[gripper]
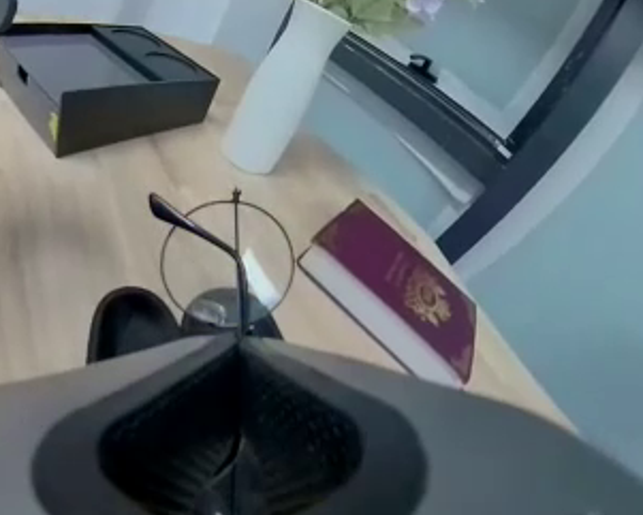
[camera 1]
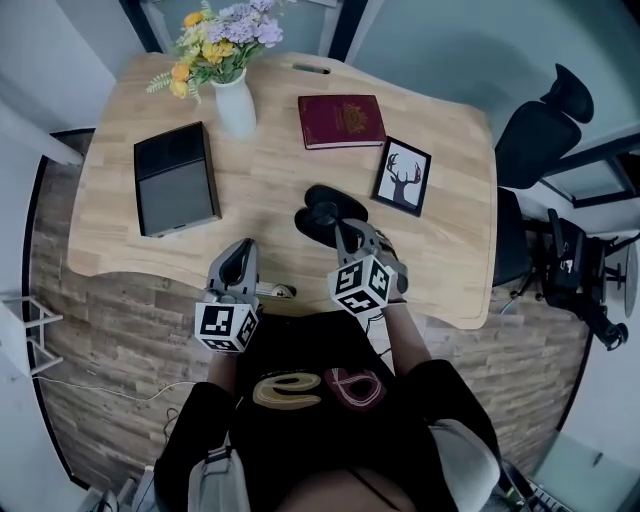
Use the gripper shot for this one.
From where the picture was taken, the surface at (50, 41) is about 26.8 cm away.
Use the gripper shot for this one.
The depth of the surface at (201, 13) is 87.3 cm.
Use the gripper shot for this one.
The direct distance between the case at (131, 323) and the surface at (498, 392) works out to 45.6 cm.
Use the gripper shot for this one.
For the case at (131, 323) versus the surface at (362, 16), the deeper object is the surface at (362, 16).
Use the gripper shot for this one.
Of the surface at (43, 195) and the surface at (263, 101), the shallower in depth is the surface at (43, 195).
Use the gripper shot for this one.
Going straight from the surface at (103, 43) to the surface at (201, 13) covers 78.1 cm.
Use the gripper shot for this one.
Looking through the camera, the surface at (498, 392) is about 43.1 cm away.
